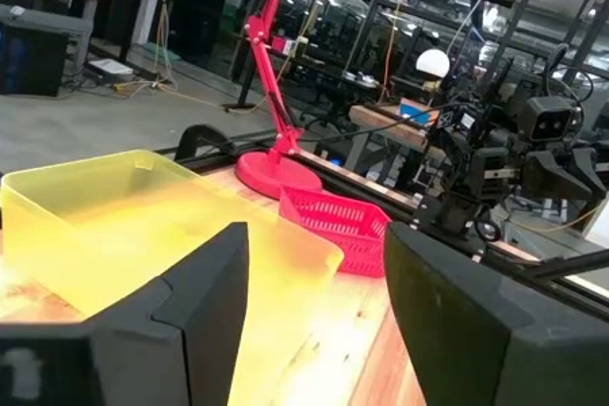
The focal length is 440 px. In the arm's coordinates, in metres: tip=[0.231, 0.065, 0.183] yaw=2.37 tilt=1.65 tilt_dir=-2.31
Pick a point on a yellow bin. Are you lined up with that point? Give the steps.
Yellow bin: at (114, 211)
Going straight down, the gripper lands: below the image
Gap right in the image ≈ -0.132 m
Gap up in the image ≈ 0.325 m
Image right, in the arm's axes = (cos(yaw), sin(yaw)) = (cos(2.37), sin(2.37)) = (-0.717, 0.697)
Image up, in the arm's axes = (-sin(yaw), cos(yaw)) = (-0.697, -0.717)
Move = gap right · image right + gap up · image up = -0.132 · (-0.717, 0.697) + 0.325 · (-0.697, -0.717) = (-0.132, -0.325) m
New position = tip + move = (0.231, 0.065) + (-0.132, -0.325) = (0.099, -0.260) m
Length of the move = √((-0.132)² + (-0.325)²) = 0.351 m
Lined up (within 0.02 m)? 0.351 ≥ 0.02, so no
